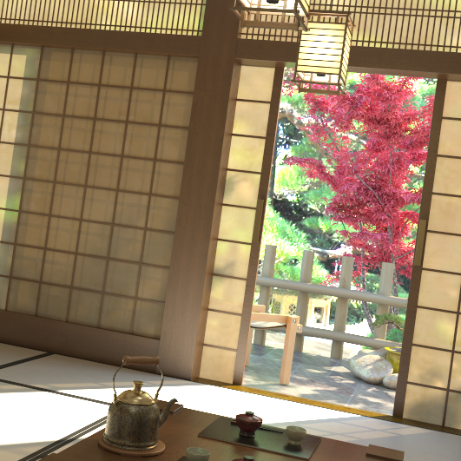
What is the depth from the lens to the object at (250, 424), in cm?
280.4
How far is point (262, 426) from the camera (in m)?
2.933
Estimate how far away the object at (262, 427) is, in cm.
292.1
